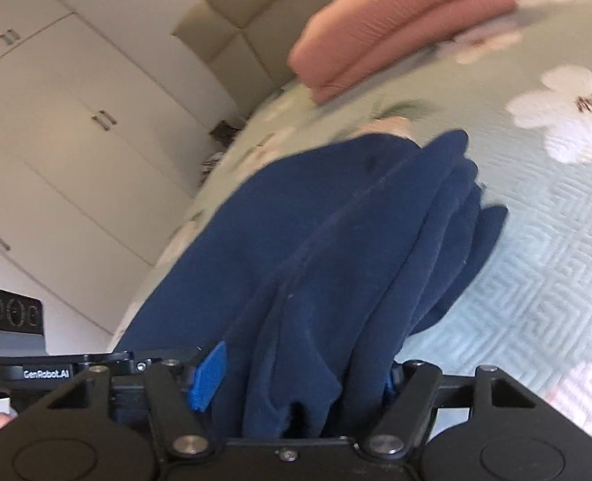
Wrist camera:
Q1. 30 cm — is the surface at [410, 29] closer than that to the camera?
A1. no

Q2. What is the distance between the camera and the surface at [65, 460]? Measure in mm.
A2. The camera is 40 mm from the surface at [65, 460].

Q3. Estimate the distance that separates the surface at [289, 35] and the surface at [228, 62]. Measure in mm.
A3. I'd say 346 mm.

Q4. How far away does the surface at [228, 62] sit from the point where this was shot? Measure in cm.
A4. Estimated at 140.1 cm.

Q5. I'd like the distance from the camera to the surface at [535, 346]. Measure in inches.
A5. The surface at [535, 346] sits about 6.6 in away.

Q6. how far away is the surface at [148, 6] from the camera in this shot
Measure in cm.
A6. That's 142.3 cm.

